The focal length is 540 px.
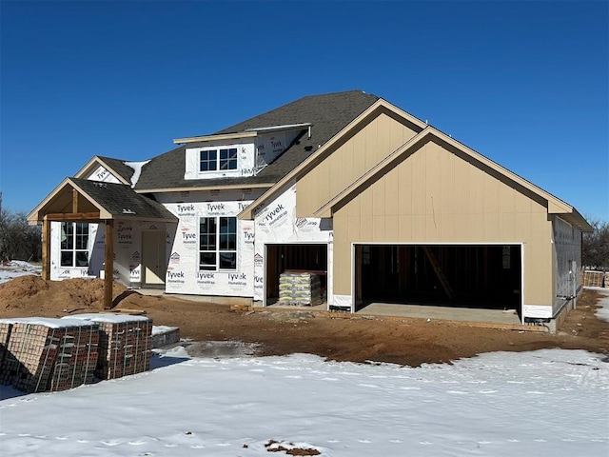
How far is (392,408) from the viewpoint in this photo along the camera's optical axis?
7156 millimetres

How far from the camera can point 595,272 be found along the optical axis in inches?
1374

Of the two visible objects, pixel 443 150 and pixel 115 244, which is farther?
pixel 115 244

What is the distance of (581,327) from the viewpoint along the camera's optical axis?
15531mm

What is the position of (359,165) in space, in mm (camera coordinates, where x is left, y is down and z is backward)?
(-1860, -2151, -18234)

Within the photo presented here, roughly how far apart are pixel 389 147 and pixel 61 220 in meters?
12.2

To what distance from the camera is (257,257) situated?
1898 centimetres

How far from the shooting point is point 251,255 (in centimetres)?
1997

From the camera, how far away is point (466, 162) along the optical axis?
15.1 meters

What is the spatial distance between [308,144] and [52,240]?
41.8 feet

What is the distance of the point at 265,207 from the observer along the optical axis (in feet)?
61.5

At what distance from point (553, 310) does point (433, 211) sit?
414 cm

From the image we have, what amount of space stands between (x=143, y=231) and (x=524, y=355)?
16562 millimetres

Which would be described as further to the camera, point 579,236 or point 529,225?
point 579,236

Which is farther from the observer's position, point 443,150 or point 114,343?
point 443,150

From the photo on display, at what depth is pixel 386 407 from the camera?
23.6 ft

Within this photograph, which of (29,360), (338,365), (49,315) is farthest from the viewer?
(49,315)

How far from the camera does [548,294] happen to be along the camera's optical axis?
1405 centimetres

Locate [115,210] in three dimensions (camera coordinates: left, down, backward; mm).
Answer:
(6542, -610, -18578)

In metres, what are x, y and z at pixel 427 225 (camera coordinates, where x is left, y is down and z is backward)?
(-3.58, -0.10, -15.59)

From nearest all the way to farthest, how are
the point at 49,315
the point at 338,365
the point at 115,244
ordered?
the point at 338,365 < the point at 49,315 < the point at 115,244

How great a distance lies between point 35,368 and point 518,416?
661 cm

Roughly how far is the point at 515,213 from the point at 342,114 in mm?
10373
